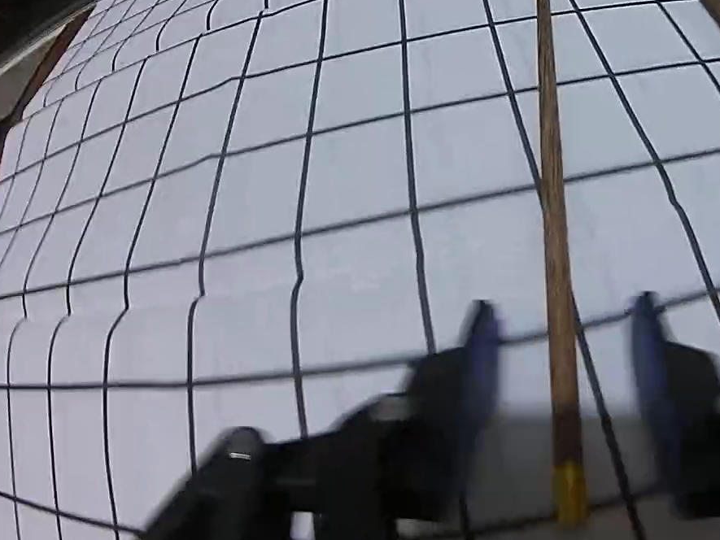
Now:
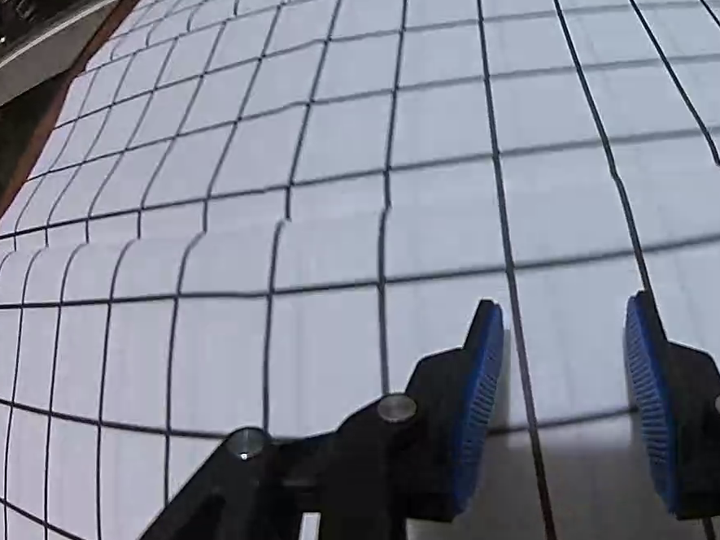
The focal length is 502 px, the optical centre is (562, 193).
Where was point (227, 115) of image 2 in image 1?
[145, 171]
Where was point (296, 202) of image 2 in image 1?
[209, 276]
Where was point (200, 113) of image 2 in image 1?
[121, 169]
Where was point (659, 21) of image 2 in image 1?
[605, 27]
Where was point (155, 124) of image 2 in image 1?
[81, 183]
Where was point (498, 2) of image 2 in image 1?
[423, 18]
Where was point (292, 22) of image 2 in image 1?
[209, 56]
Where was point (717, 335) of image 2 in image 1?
hidden
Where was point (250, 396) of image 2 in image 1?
hidden
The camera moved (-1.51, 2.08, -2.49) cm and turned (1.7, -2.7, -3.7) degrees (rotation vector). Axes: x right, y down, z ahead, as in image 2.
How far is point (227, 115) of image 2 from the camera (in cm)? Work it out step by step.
In image 1: (145, 171)
Lens distortion: too large to triangulate
Depth by eye ≈ 19.5 cm
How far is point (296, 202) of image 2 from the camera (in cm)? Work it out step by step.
In image 1: (209, 276)
Lens distortion: too large to triangulate
Depth by eye ≈ 16.5 cm
